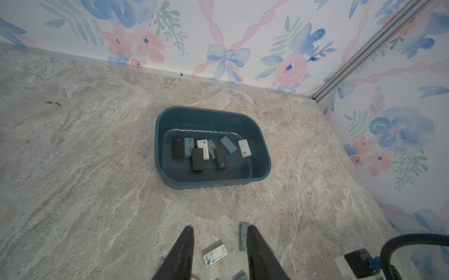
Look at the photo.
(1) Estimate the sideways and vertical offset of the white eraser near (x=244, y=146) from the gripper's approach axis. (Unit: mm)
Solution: 60 mm right, 110 mm down
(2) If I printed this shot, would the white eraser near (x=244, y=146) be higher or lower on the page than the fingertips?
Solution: higher
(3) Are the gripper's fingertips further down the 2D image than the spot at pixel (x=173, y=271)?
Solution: no
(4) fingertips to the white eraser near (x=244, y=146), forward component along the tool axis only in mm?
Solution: 306 mm
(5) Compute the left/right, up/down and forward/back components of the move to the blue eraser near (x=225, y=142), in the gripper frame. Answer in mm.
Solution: 10 mm right, 95 mm down, 298 mm forward
